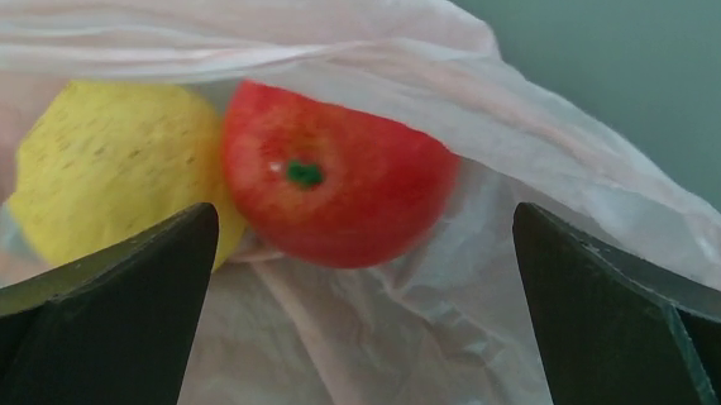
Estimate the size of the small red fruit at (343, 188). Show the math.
Physical span ≈ 7.2 cm
Edge pixels: (219, 153), (438, 216)
Apparent span = √((438 − 219)² + (216 − 153)²) = 228 px
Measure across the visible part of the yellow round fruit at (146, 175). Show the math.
Physical span ≈ 6.2 cm
Edge pixels: (16, 172), (220, 177)
Apparent span = √((220 − 16)² + (177 − 172)²) = 204 px
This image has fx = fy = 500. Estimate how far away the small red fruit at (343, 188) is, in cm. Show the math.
Depth = focal length × physical span ÷ apparent span = 500 × 7.2 ÷ 228 = 15.8 cm
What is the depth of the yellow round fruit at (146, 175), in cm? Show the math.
Depth = focal length × physical span ÷ apparent span = 500 × 6.2 ÷ 204 = 15.2 cm
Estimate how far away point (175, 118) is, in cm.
15.7
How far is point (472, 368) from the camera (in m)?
0.17
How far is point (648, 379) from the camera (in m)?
0.08
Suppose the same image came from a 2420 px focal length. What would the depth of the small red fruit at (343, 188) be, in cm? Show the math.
Depth = focal length × physical span ÷ apparent span = 2420 × 7.2 ÷ 228 = 76.4 cm
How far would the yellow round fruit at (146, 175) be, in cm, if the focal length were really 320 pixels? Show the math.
Depth = focal length × physical span ÷ apparent span = 320 × 6.2 ÷ 204 = 9.7 cm
